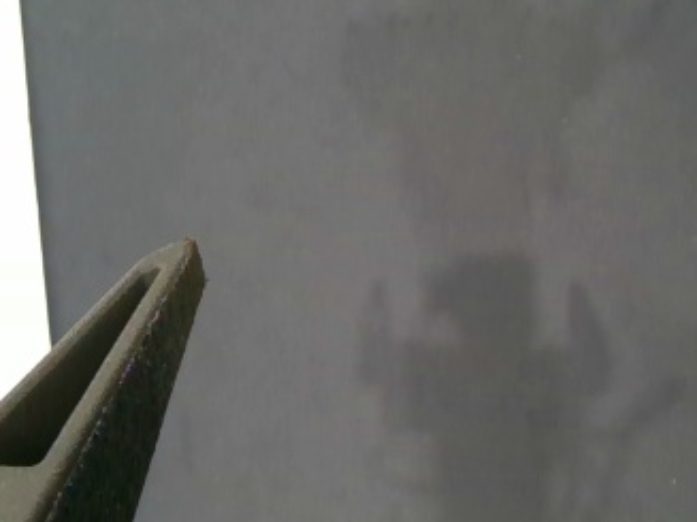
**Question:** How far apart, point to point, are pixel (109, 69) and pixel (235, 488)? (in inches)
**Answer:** About 9.9 inches

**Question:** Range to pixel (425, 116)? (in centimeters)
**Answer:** About 37.4 centimeters

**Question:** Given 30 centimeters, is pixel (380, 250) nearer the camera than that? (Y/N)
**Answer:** N

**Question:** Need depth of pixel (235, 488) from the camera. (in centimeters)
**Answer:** About 40.4 centimeters

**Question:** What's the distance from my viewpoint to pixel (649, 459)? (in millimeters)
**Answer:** About 355 millimeters

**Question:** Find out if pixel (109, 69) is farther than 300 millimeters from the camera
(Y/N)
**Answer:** Y

